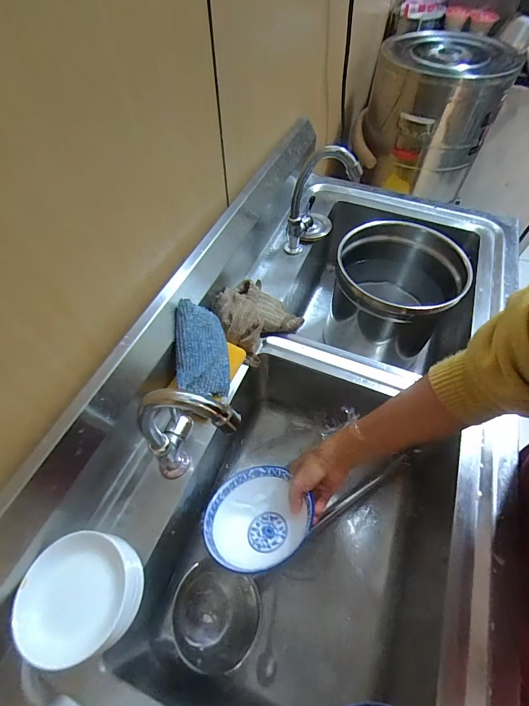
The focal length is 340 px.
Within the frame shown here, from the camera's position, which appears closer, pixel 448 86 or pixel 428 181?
pixel 448 86

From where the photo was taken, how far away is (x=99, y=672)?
1.072ft

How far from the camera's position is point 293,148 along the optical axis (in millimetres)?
688

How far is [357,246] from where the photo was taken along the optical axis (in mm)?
694

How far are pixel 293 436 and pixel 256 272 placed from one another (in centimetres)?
31.4

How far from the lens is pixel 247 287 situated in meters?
0.575

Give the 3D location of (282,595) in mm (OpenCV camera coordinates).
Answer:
(27, 357, 505)

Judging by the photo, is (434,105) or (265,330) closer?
(265,330)

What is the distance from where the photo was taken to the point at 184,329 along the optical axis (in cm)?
44.0

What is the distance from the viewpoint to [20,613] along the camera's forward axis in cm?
30.4

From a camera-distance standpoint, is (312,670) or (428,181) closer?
(312,670)

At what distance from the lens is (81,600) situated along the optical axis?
1.030 feet

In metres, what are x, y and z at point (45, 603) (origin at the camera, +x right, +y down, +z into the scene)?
(-0.199, 0.227, 0.311)

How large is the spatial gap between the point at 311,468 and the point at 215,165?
0.467m

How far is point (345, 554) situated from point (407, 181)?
1.074m

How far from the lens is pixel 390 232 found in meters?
0.696

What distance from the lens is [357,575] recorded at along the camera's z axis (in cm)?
52.2

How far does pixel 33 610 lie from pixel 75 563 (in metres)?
0.044

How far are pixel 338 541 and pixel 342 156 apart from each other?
1.982ft

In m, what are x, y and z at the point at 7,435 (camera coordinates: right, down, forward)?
(-0.245, 0.078, 0.326)

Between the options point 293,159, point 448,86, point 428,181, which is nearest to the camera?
point 293,159

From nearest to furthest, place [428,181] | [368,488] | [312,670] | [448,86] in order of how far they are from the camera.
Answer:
1. [312,670]
2. [368,488]
3. [448,86]
4. [428,181]

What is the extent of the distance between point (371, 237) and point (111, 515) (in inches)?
25.73
